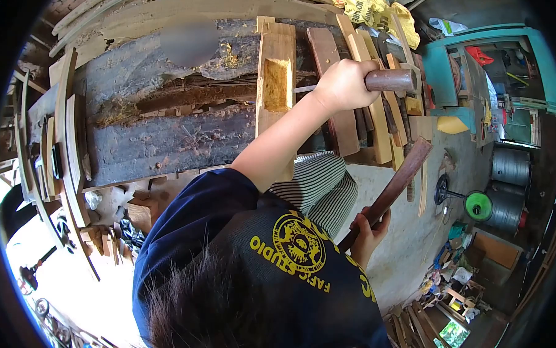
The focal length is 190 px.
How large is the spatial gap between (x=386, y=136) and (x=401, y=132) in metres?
0.08

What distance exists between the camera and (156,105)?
0.51 m

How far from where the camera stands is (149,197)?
3.280ft

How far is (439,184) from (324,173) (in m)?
2.23

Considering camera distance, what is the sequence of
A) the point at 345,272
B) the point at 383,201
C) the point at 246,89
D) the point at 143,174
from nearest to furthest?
the point at 345,272 → the point at 383,201 → the point at 143,174 → the point at 246,89

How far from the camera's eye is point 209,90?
56.5 cm

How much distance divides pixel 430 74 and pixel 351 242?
1.68 m

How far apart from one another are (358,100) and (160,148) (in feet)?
1.42

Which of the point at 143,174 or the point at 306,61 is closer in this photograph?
the point at 143,174

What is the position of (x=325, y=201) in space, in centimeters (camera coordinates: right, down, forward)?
(16.3, 9.4, 62.7)

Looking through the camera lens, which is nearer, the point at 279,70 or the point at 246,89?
the point at 279,70

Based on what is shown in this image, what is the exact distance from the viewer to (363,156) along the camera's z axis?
0.82m

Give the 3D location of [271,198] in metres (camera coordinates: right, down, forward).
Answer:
(-0.017, 0.060, 0.456)

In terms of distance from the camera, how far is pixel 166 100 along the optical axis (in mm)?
523

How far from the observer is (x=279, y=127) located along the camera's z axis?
0.30 metres

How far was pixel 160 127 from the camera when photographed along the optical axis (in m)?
0.38

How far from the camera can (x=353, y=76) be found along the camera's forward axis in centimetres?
23.6

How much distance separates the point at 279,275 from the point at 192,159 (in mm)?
344

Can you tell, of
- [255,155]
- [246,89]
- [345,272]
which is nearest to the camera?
[345,272]

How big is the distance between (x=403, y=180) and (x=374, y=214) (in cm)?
9.4

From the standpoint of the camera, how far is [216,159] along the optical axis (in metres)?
0.43

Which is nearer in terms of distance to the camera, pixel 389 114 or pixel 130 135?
pixel 130 135

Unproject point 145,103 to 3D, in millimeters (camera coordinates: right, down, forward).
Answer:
(-440, -229, 483)
